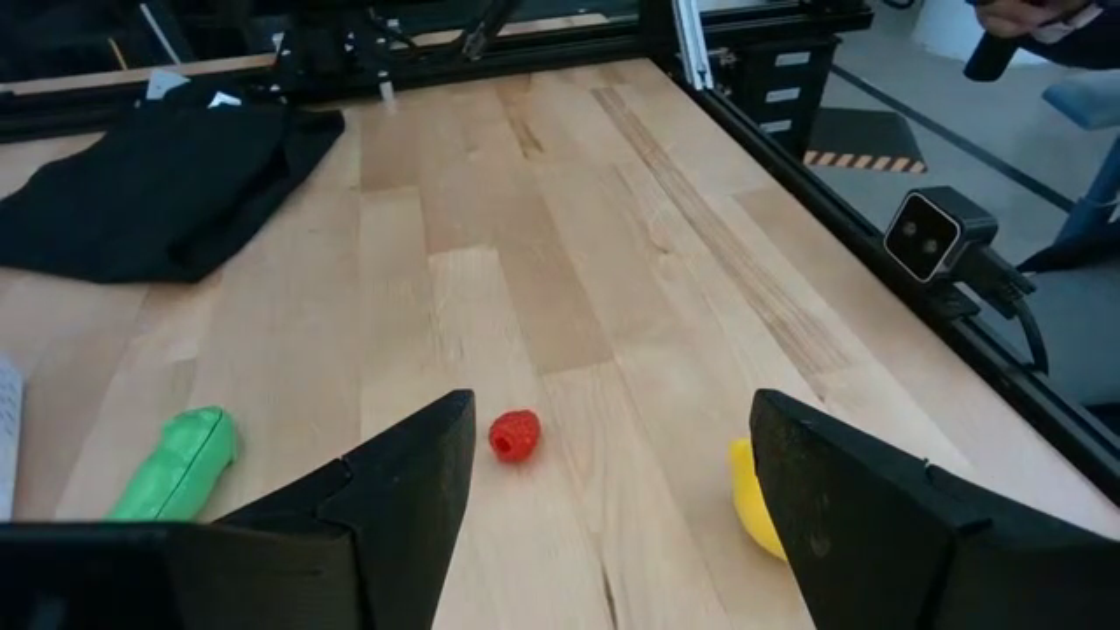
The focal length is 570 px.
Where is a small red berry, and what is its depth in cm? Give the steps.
Position in the image: (511, 434)
Opposite edges: (515, 410), (515, 462)
Size in pixels = 462 - 410 = 52 px
Physical size ≈ 2.5 cm
Depth = focal length * physical size / size in pixels = 570 * 2.5 / 52 = 27.4 cm
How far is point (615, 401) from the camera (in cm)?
30.0
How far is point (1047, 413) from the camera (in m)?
0.282
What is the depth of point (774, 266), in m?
0.377
